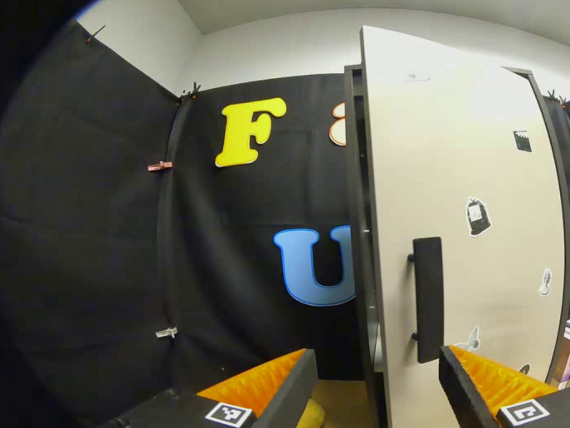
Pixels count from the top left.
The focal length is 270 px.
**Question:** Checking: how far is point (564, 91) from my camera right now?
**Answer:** 66.3cm

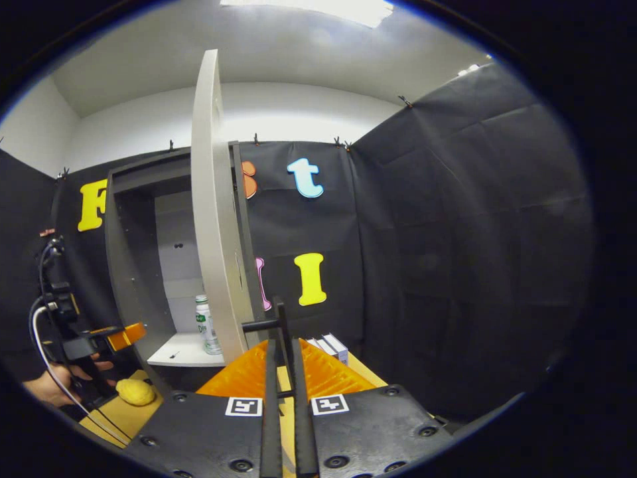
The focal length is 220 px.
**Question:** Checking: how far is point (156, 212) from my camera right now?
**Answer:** 64.2cm

